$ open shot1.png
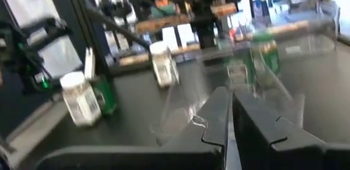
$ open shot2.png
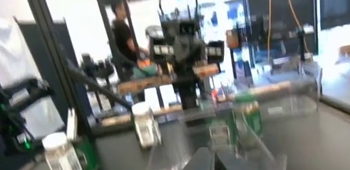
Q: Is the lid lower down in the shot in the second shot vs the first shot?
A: yes
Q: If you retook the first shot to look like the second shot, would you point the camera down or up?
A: up
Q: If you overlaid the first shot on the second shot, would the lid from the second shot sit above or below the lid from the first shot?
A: below
